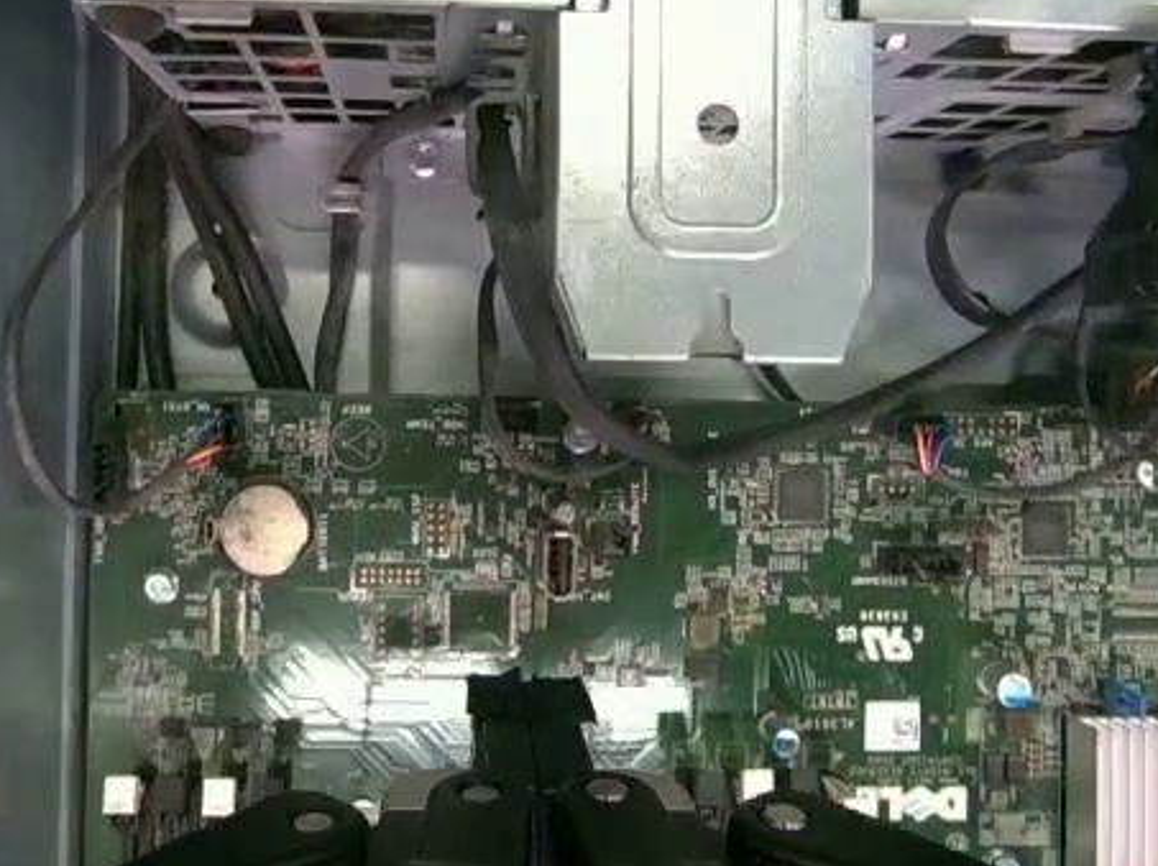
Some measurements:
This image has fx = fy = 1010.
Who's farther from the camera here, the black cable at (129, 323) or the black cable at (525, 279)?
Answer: the black cable at (129, 323)
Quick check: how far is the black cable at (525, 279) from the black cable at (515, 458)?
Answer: approximately 8.1 cm
